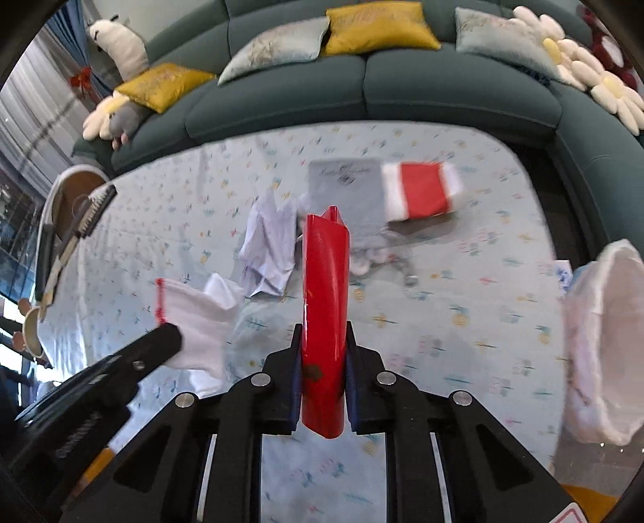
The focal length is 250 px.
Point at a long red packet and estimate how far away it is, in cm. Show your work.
Location: (326, 274)
Edges: (303, 321), (346, 322)
Size in pixels = sqrt((346 - 303)**2 + (322 - 321)**2) = 43 px
True size ~ 1.7 cm
Depth = focal length * true size / size in pixels = 250 * 1.7 / 43 = 9.9 cm
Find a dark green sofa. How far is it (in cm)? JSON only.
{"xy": [362, 93], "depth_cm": 61.3}
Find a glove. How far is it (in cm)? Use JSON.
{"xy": [197, 314], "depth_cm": 14.7}
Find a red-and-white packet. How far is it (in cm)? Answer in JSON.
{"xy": [419, 189], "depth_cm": 22.8}
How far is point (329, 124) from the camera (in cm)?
36.6
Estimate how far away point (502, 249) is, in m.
0.21
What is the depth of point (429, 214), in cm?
22.2
